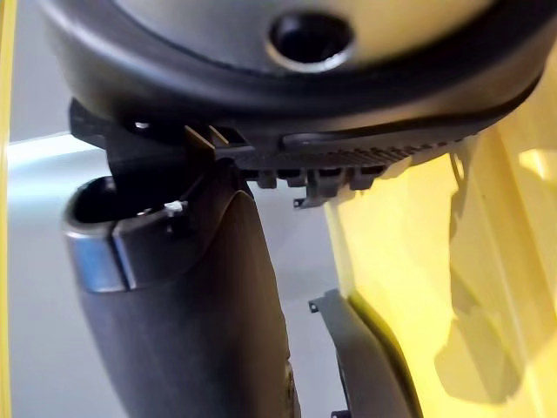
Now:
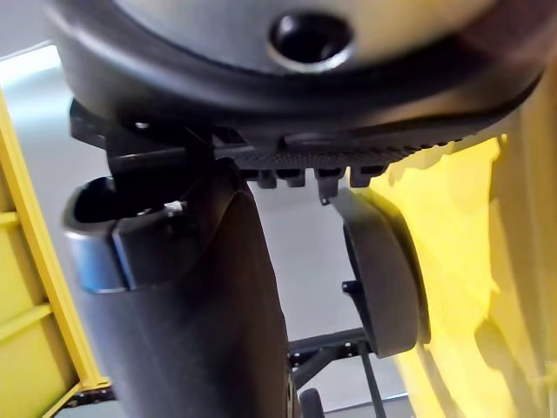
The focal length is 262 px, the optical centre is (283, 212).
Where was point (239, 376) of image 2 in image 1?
on the gripper
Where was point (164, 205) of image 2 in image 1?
on the gripper
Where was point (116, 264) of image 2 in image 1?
on the gripper
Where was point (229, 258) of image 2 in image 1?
on the gripper
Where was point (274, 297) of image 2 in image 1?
on the gripper
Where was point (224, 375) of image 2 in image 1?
on the gripper
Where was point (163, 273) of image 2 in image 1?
on the gripper
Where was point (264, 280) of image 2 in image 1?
on the gripper
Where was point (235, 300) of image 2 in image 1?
on the gripper
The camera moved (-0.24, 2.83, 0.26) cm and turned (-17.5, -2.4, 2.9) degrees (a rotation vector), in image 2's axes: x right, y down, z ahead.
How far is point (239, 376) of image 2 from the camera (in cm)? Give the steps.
In image 1: it moves with the camera, so can't triangulate
Depth ~ 6.5 cm
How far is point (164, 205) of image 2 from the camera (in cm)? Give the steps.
In image 1: it moves with the camera, so can't triangulate
Depth ~ 5.2 cm
